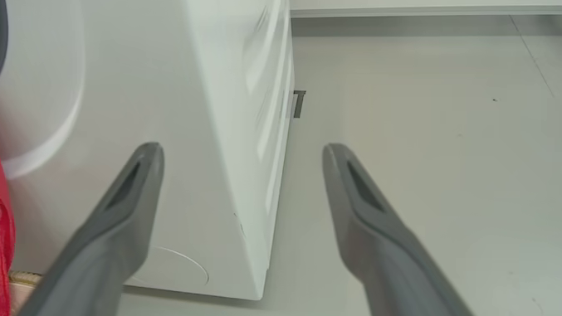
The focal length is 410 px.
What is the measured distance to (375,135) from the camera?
30.11 inches

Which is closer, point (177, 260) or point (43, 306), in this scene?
point (43, 306)

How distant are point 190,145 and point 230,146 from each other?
1.44 inches

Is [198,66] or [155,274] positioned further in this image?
[155,274]

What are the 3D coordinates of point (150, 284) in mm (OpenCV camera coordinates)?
(-172, 164, 516)

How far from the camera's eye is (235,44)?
13.83 inches

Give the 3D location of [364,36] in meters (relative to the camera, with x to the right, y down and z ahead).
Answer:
(0.194, -0.296, 1.006)

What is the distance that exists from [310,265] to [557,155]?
1.481ft

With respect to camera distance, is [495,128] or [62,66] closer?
[62,66]

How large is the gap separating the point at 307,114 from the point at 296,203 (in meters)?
0.219

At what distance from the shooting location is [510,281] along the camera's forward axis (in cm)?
56.7

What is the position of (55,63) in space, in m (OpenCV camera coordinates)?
(-0.174, -0.073, 0.290)

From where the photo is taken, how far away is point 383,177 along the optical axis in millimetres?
696

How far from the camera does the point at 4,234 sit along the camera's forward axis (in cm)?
37.8

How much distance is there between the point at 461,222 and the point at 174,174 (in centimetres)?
45.8

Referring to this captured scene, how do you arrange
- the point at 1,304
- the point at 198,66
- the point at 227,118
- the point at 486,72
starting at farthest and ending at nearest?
the point at 486,72
the point at 1,304
the point at 227,118
the point at 198,66

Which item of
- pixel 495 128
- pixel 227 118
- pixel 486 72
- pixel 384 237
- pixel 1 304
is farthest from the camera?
pixel 486 72

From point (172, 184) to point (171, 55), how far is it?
5.38 inches

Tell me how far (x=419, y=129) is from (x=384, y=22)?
0.394m

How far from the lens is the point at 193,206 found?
382 millimetres

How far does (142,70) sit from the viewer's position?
0.884ft

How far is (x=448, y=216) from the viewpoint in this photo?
2.103 ft

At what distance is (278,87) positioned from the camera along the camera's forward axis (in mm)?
630
